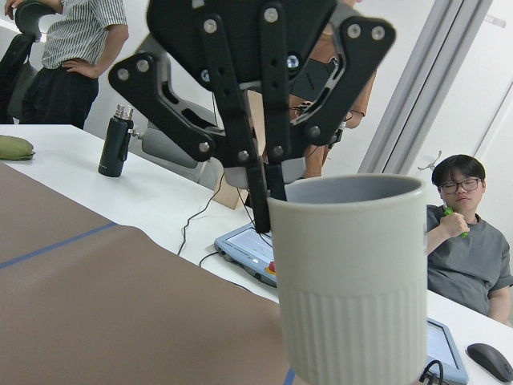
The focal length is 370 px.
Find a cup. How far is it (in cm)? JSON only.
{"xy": [349, 233], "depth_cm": 15.3}
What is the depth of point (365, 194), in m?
0.21
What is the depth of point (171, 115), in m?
0.17
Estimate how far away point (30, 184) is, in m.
0.73
